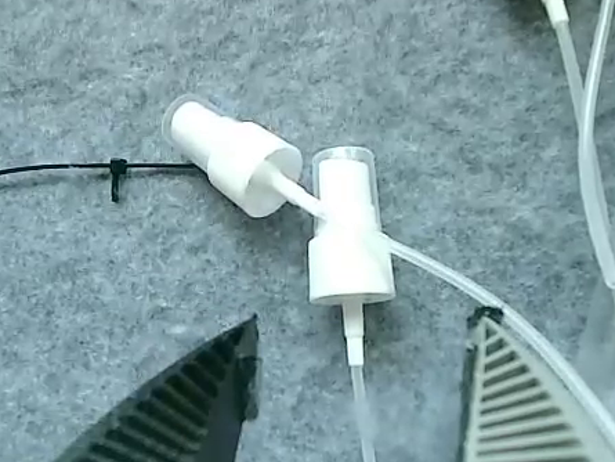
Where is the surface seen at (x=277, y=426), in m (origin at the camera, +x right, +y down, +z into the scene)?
(-0.009, 0.057, 0.180)

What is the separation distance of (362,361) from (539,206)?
0.06 m

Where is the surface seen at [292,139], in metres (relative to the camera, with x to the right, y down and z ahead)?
(-0.005, -0.029, 0.195)

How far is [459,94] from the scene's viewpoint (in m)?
0.18

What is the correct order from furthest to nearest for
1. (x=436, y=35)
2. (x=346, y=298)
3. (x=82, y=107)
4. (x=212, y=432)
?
(x=82, y=107) > (x=436, y=35) > (x=346, y=298) > (x=212, y=432)

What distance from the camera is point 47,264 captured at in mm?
210

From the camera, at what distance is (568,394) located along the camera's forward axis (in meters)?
0.11

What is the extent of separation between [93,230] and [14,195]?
36 mm

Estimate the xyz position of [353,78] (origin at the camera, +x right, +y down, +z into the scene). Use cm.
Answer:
(1.4, -4.7, 19.3)

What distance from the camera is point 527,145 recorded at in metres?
0.18

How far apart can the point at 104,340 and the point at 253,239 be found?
0.197 ft

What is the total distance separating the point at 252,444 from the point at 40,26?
0.547ft

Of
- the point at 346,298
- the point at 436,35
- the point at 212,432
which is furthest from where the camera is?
the point at 436,35

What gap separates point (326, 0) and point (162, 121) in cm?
6.6

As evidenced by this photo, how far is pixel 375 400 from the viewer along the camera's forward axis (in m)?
0.17

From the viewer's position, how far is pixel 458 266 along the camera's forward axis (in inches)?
6.92

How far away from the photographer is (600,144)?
0.17 metres

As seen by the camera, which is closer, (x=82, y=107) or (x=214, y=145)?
(x=214, y=145)

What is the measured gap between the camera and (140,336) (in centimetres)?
19.6

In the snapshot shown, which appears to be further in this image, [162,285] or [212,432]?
[162,285]

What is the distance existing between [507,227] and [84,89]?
0.487 feet

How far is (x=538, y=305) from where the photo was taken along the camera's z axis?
16.9 centimetres
